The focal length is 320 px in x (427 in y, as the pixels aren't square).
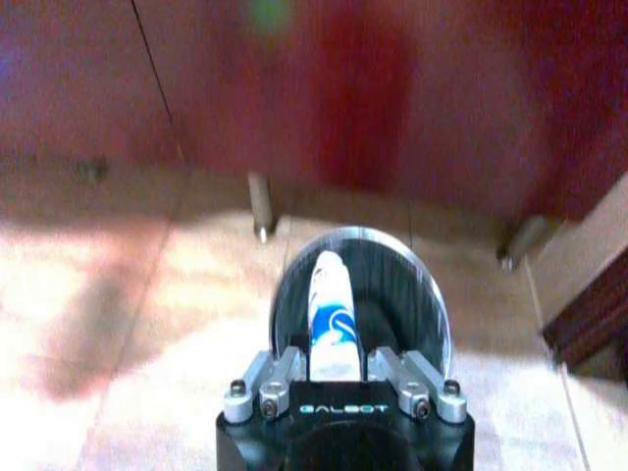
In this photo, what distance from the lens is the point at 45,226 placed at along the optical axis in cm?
77.9

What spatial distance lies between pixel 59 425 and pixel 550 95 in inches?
36.26

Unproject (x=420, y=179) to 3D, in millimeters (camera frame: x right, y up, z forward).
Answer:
(189, 85, 584)

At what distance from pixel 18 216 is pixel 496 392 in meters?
1.14

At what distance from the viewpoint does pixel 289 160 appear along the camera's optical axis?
596 millimetres

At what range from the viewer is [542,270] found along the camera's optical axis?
72.2 centimetres

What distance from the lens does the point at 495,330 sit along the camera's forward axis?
69.6 centimetres

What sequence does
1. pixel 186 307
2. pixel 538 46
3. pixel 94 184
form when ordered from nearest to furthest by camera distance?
pixel 538 46, pixel 186 307, pixel 94 184

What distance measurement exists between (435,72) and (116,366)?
2.312 ft

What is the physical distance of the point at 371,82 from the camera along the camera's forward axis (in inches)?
19.11

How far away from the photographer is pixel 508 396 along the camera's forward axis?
24.89 inches

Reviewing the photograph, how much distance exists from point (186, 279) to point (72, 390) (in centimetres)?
25.9

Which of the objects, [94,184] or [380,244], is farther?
[94,184]

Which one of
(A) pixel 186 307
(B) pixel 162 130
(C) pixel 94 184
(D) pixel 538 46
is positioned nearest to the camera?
(D) pixel 538 46

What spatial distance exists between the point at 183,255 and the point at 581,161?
799mm

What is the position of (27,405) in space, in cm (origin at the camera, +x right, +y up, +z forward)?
(-54.2, -23.2, 59.7)

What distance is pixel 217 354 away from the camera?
65.5 cm

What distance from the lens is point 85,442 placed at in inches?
22.59

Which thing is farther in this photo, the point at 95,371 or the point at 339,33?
the point at 95,371

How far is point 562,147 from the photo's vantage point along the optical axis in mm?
513

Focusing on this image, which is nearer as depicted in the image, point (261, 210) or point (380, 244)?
point (380, 244)

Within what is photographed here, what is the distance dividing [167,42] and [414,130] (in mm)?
400

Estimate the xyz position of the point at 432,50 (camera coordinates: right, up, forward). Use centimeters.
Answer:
(16.1, 20.0, 44.6)
